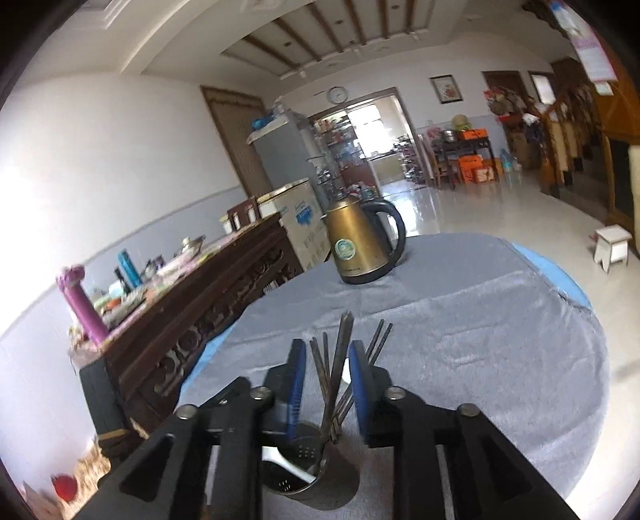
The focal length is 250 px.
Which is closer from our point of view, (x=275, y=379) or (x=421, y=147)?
(x=275, y=379)

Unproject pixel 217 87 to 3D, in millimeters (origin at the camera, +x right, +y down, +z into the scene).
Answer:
(-1400, -2534, 2223)

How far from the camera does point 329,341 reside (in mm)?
469

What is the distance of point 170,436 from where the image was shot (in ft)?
0.175

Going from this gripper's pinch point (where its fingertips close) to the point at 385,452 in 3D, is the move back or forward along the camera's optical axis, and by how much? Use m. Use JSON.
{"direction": "forward", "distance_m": 0.104}

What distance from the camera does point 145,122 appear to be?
4.308ft

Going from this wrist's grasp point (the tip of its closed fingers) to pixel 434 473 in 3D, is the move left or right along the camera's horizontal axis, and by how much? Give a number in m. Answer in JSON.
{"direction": "right", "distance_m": 0.027}

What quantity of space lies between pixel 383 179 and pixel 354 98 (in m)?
1.789

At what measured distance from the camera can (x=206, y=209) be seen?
6.425 ft

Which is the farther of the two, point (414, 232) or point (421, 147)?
point (421, 147)

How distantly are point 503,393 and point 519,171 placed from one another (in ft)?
16.034

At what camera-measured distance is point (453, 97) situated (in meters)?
3.054

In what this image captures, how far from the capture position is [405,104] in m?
3.430

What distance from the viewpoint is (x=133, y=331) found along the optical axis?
421mm

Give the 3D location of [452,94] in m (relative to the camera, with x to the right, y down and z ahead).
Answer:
(2.317, -3.408, 3.033)

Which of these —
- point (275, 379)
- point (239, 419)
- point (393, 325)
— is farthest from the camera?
point (393, 325)

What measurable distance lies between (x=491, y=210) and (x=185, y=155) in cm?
314.3

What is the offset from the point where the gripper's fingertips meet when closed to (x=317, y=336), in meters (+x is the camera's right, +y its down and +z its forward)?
(-0.015, 0.075, 0.367)

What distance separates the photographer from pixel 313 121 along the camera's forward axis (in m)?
3.983

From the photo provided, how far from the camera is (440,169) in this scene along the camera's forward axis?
3696mm

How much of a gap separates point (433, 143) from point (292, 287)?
4.075 meters

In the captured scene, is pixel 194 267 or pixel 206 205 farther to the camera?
pixel 206 205

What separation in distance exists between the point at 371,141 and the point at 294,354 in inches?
199.41

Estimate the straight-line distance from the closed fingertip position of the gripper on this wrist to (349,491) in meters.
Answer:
0.198

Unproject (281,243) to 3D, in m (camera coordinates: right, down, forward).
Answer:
(-0.193, -0.175, 1.086)

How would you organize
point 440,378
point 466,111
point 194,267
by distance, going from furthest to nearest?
1. point 466,111
2. point 194,267
3. point 440,378

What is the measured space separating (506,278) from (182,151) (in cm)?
243.3
